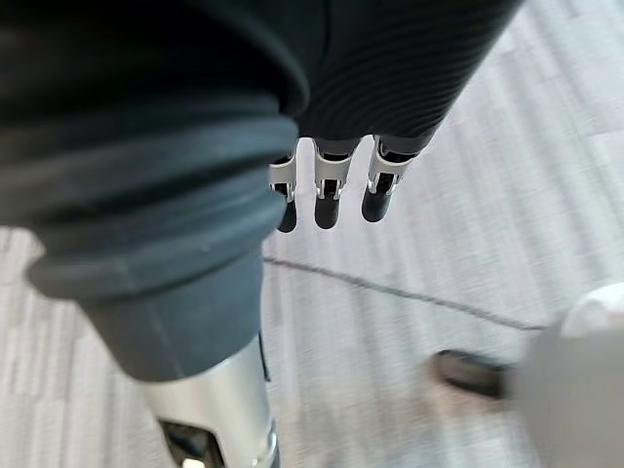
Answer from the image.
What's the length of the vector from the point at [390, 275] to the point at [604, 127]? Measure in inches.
Close to 20.2 in.
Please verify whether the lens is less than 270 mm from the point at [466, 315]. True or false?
false
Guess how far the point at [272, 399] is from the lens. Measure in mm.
Roughly 586 mm.
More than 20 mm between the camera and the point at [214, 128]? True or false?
true
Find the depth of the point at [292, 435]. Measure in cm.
55.9 cm.
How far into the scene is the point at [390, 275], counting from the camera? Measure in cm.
It's about 59.0 cm away.
